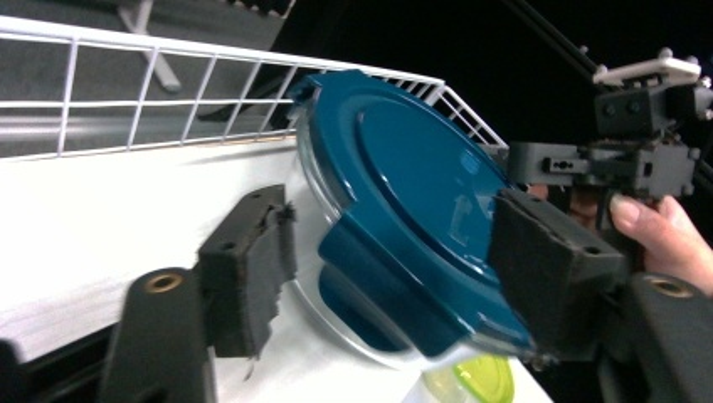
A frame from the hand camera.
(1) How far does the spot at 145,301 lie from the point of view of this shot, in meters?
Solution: Somewhere near 0.061 m.
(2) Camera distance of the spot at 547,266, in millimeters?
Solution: Its depth is about 75 mm.
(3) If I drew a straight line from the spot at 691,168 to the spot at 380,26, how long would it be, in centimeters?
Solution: Roughly 116.6 cm in a straight line.
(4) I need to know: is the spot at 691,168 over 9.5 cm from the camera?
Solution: yes
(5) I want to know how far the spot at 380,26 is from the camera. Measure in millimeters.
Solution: Somewhere near 1231 mm.
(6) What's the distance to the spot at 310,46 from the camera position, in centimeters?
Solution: About 129.2 cm.
